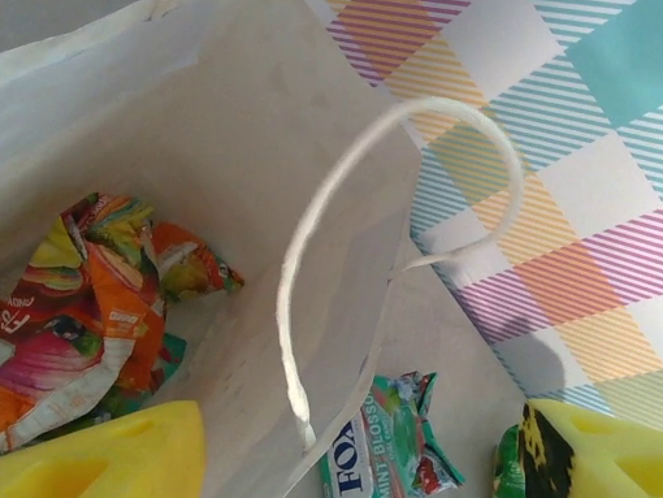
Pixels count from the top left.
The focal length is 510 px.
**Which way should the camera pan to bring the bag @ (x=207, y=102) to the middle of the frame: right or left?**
left

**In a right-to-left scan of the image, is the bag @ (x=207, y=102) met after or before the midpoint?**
after

